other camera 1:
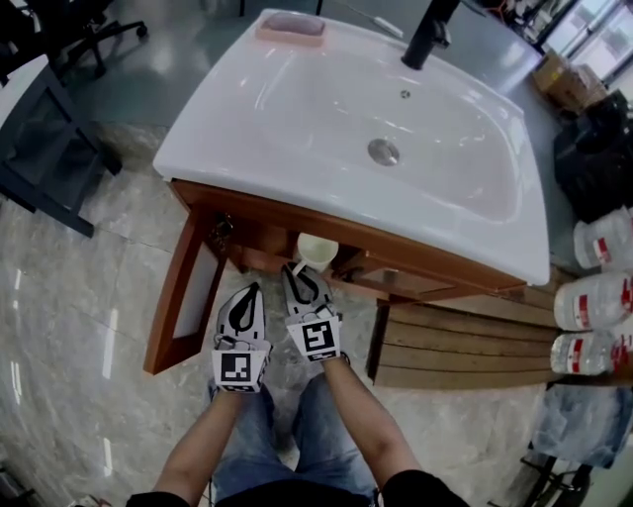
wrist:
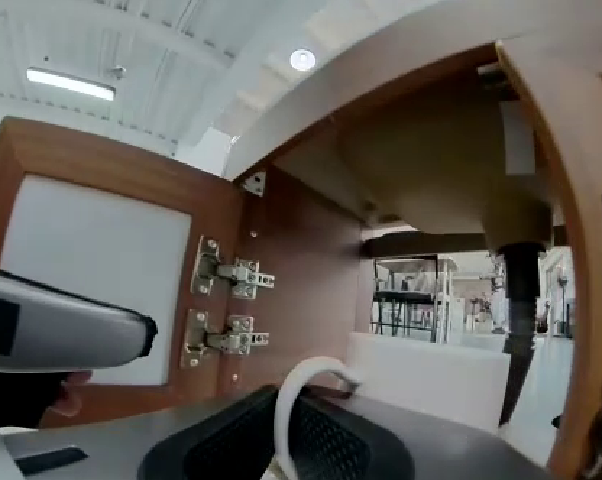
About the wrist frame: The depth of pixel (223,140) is 3.83 m.
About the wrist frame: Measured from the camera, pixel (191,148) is 2.98 m away.
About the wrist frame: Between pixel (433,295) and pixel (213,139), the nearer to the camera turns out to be pixel (433,295).
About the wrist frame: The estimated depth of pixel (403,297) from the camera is 1.32 m.
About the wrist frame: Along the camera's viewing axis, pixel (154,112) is 2.44 m out.
